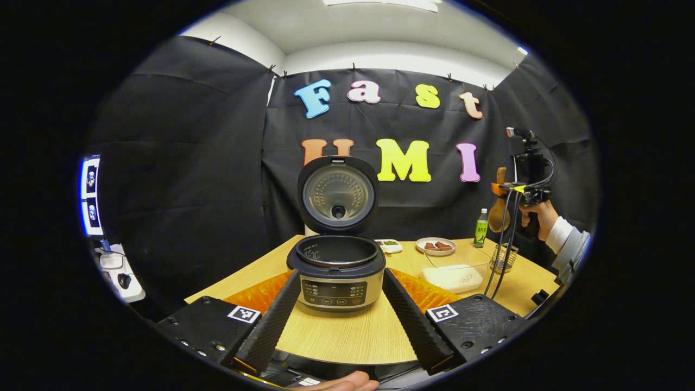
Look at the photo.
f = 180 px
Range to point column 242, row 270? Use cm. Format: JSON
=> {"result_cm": 46.1}
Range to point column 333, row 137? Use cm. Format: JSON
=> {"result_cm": 103.4}
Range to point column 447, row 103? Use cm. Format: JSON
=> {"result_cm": 94.7}
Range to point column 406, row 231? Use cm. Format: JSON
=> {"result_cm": 102.4}
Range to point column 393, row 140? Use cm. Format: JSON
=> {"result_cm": 102.0}
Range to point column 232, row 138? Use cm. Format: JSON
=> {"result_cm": 77.9}
